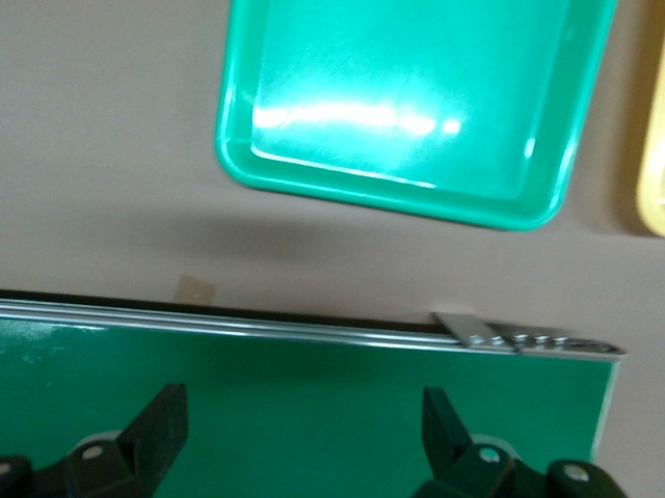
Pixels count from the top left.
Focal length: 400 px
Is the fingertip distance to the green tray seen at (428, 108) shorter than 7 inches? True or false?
False.

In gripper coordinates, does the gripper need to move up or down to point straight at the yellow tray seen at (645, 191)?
Up.

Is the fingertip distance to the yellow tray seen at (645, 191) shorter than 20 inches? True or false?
True.

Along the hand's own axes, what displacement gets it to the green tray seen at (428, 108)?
3.2 inches right, 5.9 inches up, 6.0 inches forward.

